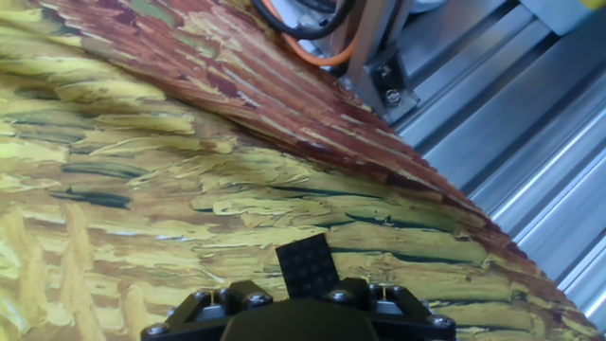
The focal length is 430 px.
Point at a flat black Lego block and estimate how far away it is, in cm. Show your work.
Pixel: (308, 267)
Endpoints: (283, 276), (333, 261)
Apparent size = sqrt((333 - 283)^2 + (276 - 261)^2) = 52 px
Real size: about 3.0 cm
Distance = focal length * real size / apparent size = 430 * 3.0 / 52 = 24.8 cm
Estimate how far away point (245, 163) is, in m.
0.251
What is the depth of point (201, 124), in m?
0.249
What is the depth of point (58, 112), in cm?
26.6
